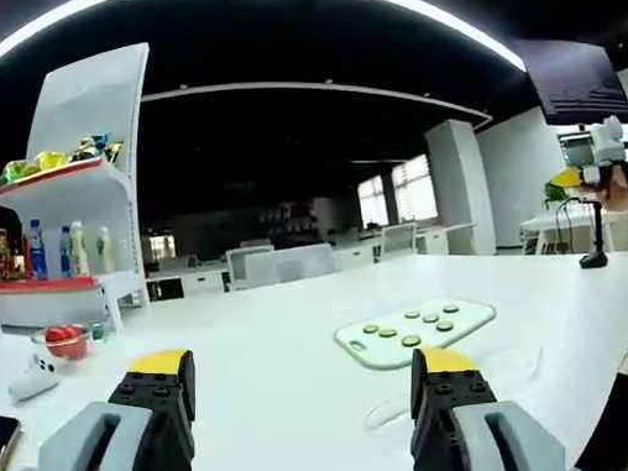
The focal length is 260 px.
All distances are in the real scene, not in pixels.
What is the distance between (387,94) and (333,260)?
274.8cm

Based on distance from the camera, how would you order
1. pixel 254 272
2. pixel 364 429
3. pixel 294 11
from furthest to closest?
pixel 294 11 → pixel 254 272 → pixel 364 429

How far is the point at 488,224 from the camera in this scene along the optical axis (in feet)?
12.719

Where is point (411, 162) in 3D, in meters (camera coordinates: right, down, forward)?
(2.041, -1.500, 5.051)

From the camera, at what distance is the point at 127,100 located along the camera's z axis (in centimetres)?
86.8

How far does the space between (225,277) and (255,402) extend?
2.354m

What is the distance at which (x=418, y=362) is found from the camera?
0.096 meters

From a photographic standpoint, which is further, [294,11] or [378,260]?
[378,260]

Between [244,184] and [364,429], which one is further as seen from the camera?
[244,184]

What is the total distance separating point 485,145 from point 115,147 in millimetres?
5698

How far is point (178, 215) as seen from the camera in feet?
12.597

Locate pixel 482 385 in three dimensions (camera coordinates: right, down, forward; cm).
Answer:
(5.8, 5.1, 6.4)

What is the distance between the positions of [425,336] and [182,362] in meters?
0.393

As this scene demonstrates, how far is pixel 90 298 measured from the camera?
53.2 cm

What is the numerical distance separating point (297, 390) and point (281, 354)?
12.8cm

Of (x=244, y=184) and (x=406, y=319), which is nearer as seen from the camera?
(x=406, y=319)

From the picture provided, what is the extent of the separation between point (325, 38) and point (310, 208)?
2.877m

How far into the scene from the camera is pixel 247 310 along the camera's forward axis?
2.482 feet

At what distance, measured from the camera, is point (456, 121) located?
12.840 ft

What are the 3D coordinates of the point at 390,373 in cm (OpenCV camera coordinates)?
(10.3, 18.5, 30.5)

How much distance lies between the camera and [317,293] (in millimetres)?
879

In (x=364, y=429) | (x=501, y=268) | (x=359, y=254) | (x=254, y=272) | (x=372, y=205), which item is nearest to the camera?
(x=364, y=429)

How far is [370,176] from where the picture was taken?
5078 mm
